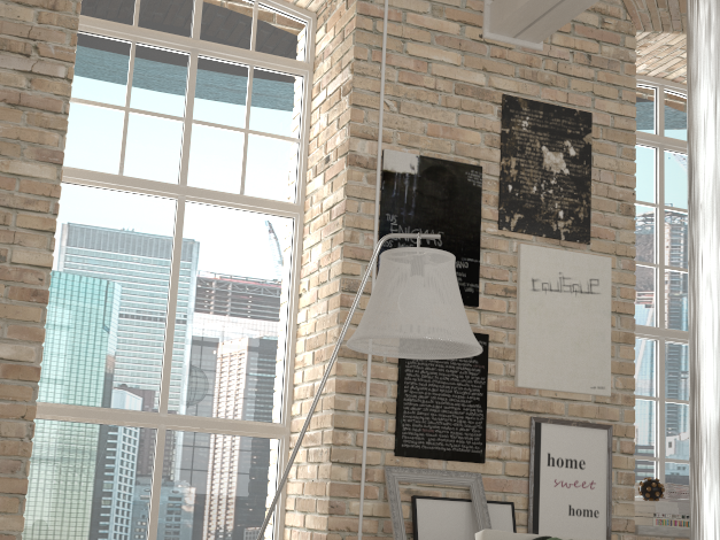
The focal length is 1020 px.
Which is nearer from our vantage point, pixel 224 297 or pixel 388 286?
pixel 388 286

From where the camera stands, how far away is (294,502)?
17.8 feet

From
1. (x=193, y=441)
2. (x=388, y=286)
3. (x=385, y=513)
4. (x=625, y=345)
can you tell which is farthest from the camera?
(x=625, y=345)

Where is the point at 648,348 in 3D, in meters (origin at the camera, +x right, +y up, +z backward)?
(1.86, -0.51, -6.73)

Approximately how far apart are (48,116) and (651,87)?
4194mm

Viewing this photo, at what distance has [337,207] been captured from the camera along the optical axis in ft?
17.8

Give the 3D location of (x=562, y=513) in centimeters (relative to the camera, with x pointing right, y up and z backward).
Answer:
(107, -129, -544)

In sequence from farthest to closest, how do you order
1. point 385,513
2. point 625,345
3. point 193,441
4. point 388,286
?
1. point 625,345
2. point 193,441
3. point 385,513
4. point 388,286

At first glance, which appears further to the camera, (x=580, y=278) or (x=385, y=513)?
(x=580, y=278)

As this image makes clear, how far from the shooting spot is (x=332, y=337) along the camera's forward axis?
206 inches

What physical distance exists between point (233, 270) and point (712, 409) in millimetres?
5596

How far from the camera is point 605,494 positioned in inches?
219

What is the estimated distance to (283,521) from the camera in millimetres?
5524

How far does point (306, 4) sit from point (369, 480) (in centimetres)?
284

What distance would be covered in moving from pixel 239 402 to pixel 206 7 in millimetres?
2299

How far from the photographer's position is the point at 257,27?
608cm

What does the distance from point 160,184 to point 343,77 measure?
1.16 metres

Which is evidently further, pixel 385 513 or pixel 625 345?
pixel 625 345

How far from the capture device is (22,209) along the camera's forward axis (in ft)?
15.3

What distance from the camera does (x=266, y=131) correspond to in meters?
5.98

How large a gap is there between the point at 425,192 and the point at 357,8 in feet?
3.46

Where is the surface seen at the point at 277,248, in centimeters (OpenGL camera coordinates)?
(-47, 12, -586)

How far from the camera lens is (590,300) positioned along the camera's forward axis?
5745mm
